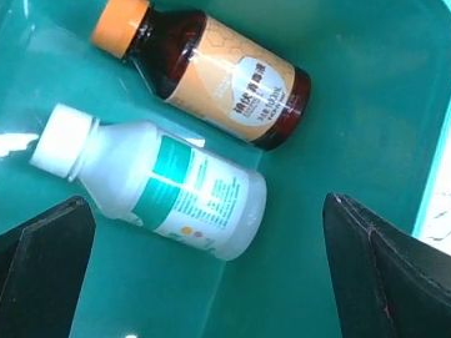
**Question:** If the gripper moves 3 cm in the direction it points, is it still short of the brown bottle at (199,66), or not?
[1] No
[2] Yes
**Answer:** [2]

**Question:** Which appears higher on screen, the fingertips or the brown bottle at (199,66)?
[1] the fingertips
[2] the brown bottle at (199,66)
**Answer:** [2]

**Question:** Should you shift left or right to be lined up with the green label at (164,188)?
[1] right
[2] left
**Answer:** [2]

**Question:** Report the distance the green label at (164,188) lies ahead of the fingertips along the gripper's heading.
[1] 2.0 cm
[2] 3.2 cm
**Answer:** [2]

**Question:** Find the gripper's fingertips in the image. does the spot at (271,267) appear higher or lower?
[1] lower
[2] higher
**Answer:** [1]

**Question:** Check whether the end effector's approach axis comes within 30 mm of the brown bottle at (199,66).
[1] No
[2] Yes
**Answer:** [2]

